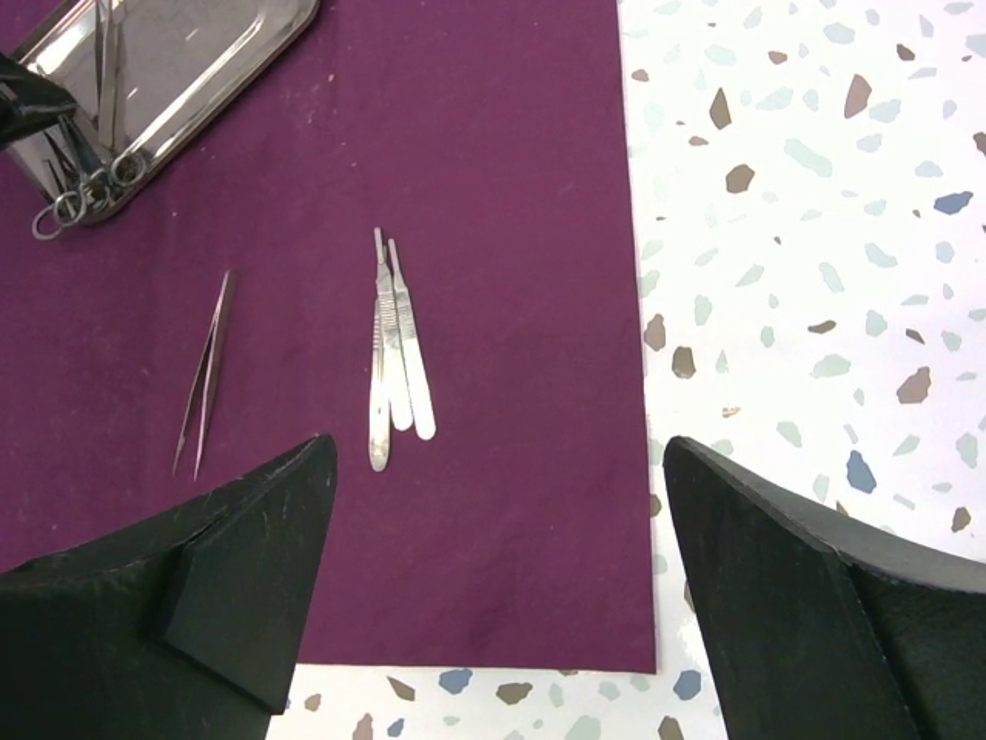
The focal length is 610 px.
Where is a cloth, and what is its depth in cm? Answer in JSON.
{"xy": [456, 127], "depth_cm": 37.5}
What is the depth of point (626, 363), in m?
0.332
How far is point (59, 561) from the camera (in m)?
0.074
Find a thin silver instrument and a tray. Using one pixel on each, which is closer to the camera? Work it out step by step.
Thin silver instrument: pixel (419, 392), depth ≈ 35.0 cm
Tray: pixel (190, 53), depth ≈ 42.2 cm
Compare the depths: 35.0 < 42.2
Answer: thin silver instrument
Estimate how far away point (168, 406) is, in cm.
37.8
